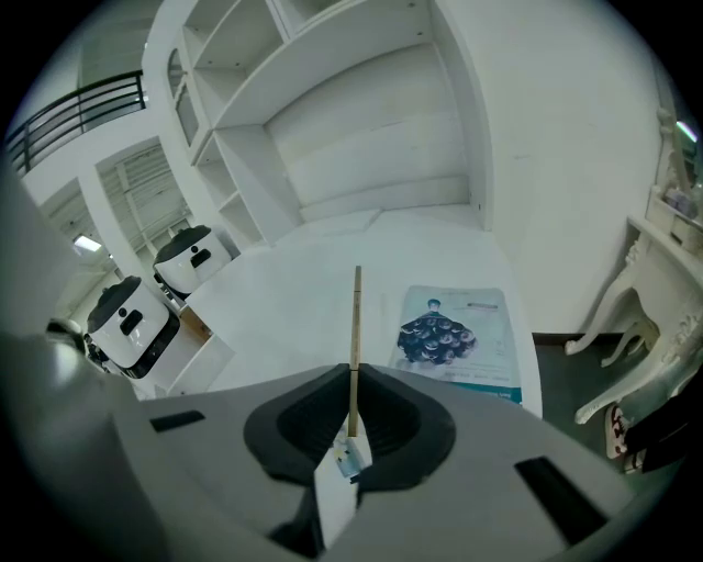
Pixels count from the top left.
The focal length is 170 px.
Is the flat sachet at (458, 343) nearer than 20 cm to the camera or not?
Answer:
Yes
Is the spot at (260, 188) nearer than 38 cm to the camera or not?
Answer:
No
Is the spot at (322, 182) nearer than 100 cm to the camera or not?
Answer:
Yes
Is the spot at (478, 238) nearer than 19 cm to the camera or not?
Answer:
No
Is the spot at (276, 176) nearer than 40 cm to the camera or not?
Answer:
No
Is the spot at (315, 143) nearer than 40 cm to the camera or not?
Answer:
No
